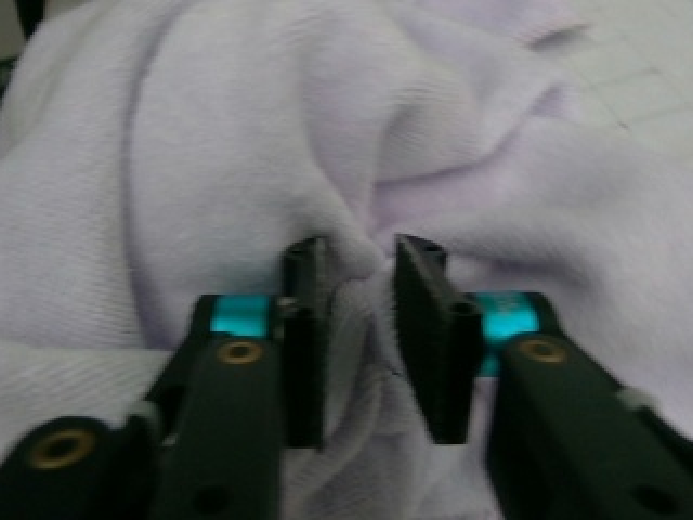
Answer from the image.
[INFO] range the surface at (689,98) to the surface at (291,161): 14 cm
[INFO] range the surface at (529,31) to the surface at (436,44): 5 cm
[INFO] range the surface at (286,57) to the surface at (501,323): 8 cm
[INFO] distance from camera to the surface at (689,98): 16 cm
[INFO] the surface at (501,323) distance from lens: 8 cm
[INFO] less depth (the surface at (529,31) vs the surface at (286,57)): the surface at (286,57)
